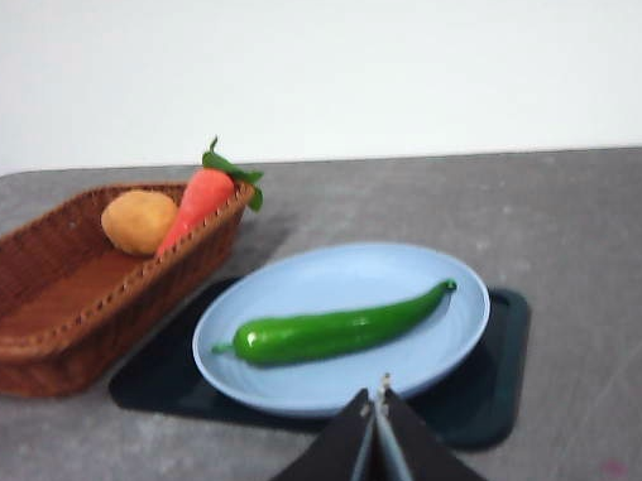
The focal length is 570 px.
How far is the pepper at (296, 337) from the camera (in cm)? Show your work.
True size ≈ 15.3 cm
Endpoints: (214, 354), (436, 309)
Apparent size = √((436 − 214)² + (354 − 309)²) = 227 px
Distance from the camera = focal length × true size ÷ apparent size = 570 × 15.3 ÷ 227 = 38.4 cm
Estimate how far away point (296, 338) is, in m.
0.36
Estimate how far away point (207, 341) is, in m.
0.39
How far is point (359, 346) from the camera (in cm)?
37.5
